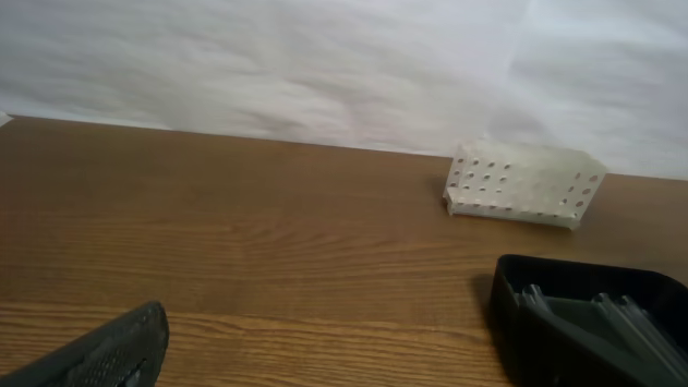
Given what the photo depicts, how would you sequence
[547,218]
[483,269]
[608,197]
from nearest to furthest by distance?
[483,269] < [547,218] < [608,197]

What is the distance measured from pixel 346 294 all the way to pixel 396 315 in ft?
0.165

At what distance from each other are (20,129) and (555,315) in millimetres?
783

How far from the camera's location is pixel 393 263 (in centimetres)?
38.3

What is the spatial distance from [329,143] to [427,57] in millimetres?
217

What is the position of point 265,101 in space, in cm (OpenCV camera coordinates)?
(-13.3, -15.5, 59.7)

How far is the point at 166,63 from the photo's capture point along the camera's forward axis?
55.9cm

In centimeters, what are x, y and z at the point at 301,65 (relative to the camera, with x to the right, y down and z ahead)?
(-6.9, -20.6, 56.8)

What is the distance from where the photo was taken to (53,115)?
1.970 ft

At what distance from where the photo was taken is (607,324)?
34.2 cm

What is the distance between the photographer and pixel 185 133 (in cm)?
60.7

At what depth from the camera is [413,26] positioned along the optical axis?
21.28 inches

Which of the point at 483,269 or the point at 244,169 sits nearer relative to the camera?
the point at 483,269

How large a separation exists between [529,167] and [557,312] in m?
0.190

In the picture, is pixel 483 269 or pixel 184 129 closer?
pixel 483 269

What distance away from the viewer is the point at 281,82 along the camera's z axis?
581 mm

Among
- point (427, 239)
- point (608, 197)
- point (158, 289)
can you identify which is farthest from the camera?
point (608, 197)

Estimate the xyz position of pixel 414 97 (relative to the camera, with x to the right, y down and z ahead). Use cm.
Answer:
(11.9, -16.2, 59.6)

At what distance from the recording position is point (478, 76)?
1.905 feet

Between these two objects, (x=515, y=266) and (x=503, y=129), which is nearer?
(x=515, y=266)

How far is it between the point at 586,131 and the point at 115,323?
0.750 meters

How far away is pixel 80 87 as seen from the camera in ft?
1.891

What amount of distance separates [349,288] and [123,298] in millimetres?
202
